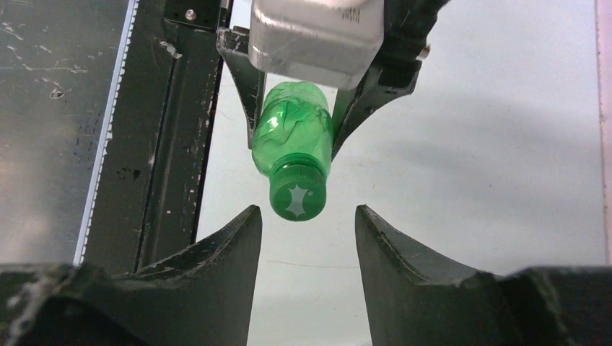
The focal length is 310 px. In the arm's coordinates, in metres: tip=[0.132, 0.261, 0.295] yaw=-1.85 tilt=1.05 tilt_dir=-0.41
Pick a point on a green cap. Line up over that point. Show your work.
Green cap: pixel (298, 194)
Spot straight below the gripper: (302, 211)
Error right in the image ≈ -0.002 m
Error up in the image ≈ 0.009 m
Image right, in the arm's axes = (cos(yaw), sin(yaw)) = (cos(-1.85), sin(-1.85)) = (-0.276, -0.961)
Image up, in the arm's axes = (-sin(yaw), cos(yaw)) = (0.961, -0.276)
Move = error right * image right + error up * image up = -0.002 * (-0.276, -0.961) + 0.009 * (0.961, -0.276) = (0.009, -0.001) m
Target = tip + move = (0.132, 0.261) + (0.009, -0.001) = (0.141, 0.260) m
Length of the move = sqrt(0.009^2 + (-0.001)^2) = 0.009 m
Lined up to begin with (within 0.02 m)? 0.009 < 0.02, so yes
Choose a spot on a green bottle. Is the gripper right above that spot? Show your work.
Green bottle: pixel (294, 132)
Spot straight below the gripper: (302, 211)
Error right in the image ≈ 0.000 m
Error up in the image ≈ 0.049 m
Image right, in the arm's axes = (cos(yaw), sin(yaw)) = (cos(-1.85), sin(-1.85)) = (-0.276, -0.961)
Image up, in the arm's axes = (-sin(yaw), cos(yaw)) = (0.961, -0.276)
Move = error right * image right + error up * image up = 0.000 * (-0.276, -0.961) + 0.049 * (0.961, -0.276) = (0.047, -0.014) m
Target = tip + move = (0.132, 0.261) + (0.047, -0.014) = (0.179, 0.247) m
Length of the move = sqrt(0.047^2 + (-0.014)^2) = 0.049 m
Lined up (within 0.02 m)? 0.049 >= 0.02, so no
